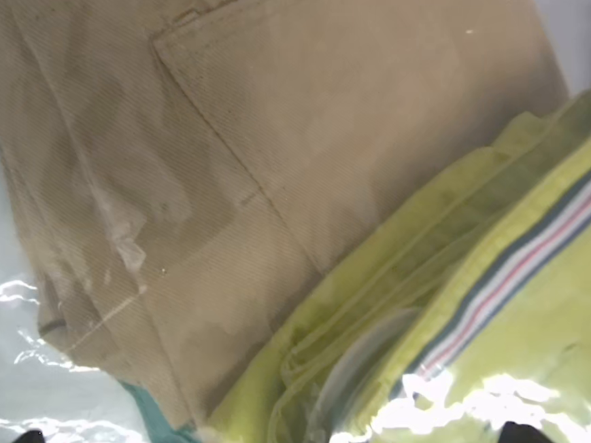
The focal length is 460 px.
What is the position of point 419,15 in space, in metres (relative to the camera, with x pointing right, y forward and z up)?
(0.051, 0.186, 0.080)

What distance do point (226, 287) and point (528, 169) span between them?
5.04 inches

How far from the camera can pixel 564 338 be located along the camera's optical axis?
210mm

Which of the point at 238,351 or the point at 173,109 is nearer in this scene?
the point at 173,109

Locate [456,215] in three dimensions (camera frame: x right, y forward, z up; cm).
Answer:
(6.5, 18.7, 0.3)

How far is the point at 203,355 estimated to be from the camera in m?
0.18

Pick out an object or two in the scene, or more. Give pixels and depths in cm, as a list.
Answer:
- yellow-green waistband (523, 267): 18.0 cm

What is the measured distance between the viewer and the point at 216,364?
0.18m

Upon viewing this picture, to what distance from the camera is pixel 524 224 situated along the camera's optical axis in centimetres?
17.5

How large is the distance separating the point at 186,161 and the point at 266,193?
0.03 m

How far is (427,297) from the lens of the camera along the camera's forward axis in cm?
17.3

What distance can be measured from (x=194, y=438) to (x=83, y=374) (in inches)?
2.29

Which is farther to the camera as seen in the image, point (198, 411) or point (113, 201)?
point (198, 411)

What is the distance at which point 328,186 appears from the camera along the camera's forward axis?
0.18 meters

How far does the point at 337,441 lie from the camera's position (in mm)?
161

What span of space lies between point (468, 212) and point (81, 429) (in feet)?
0.62

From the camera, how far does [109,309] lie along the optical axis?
168 mm
